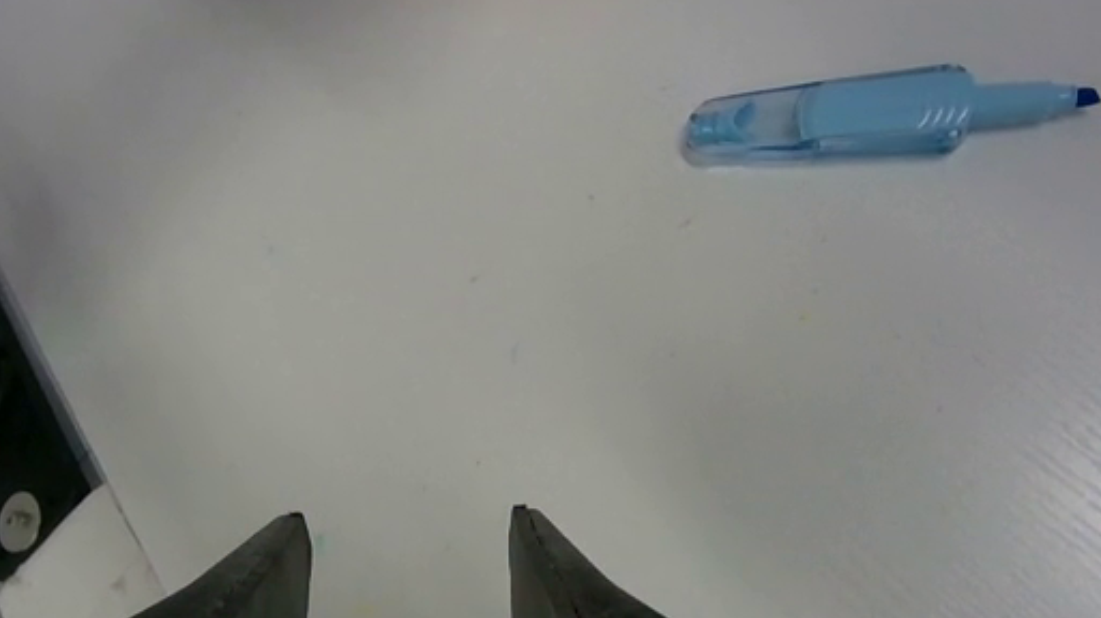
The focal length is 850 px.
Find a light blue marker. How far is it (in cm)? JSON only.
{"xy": [913, 110], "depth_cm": 25.4}
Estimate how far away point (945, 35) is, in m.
0.27
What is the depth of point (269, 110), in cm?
40.3
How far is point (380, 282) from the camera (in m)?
0.35
